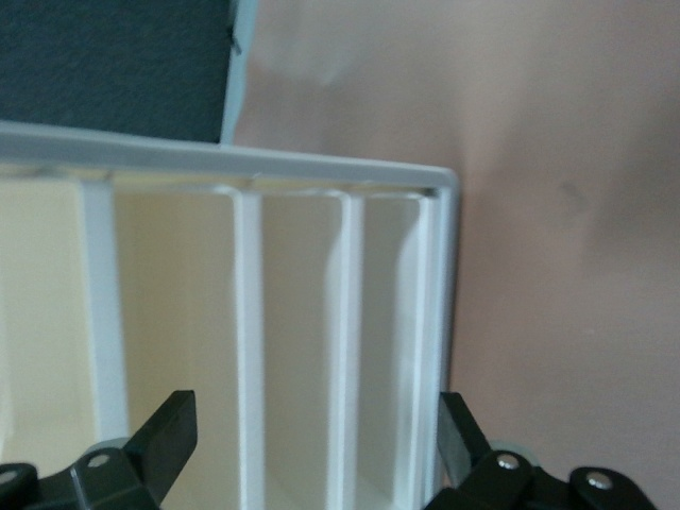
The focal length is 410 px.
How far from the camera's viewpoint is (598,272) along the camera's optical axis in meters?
0.221

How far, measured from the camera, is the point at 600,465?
0.733 feet

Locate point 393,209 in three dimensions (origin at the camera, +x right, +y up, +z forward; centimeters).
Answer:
(3.4, 3.4, 28.3)

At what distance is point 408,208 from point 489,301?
8.3 centimetres

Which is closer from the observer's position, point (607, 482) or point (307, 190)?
point (607, 482)

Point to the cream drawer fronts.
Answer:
(169,320)

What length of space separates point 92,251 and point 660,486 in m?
0.285

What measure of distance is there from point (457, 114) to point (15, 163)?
256 millimetres

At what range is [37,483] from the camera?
10.3cm

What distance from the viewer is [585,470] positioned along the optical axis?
100 millimetres

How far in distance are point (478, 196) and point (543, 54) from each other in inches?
3.57

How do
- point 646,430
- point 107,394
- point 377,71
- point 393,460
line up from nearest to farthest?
1. point 107,394
2. point 646,430
3. point 393,460
4. point 377,71

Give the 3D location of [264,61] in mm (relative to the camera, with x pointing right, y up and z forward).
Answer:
(-104, 260, 536)

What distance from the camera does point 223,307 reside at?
0.720 ft

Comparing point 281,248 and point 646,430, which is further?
point 281,248

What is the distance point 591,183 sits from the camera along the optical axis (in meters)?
0.222

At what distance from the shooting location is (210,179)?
0.622 feet

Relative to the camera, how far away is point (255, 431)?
21.9cm
